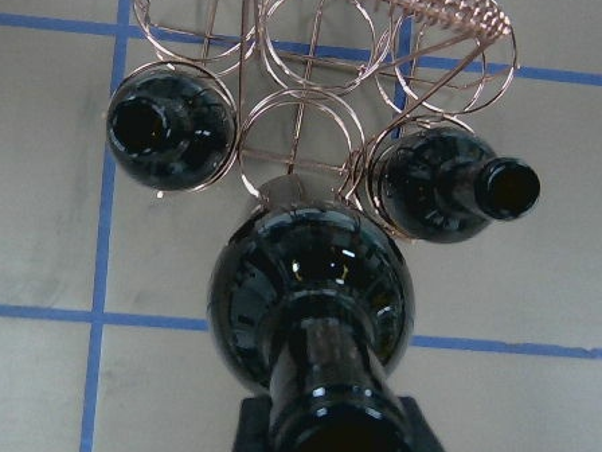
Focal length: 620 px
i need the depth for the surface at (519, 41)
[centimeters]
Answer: 52.6 cm
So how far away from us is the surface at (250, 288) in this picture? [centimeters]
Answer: 19.7 cm
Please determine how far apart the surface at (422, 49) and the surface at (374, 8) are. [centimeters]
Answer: 5.3 cm
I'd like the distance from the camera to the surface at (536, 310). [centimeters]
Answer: 53.8 cm
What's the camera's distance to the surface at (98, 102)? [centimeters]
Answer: 50.1 cm
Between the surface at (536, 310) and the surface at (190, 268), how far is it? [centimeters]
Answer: 29.6 cm
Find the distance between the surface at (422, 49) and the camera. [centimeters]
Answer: 51.9 cm
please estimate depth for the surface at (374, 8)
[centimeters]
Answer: 51.5 cm
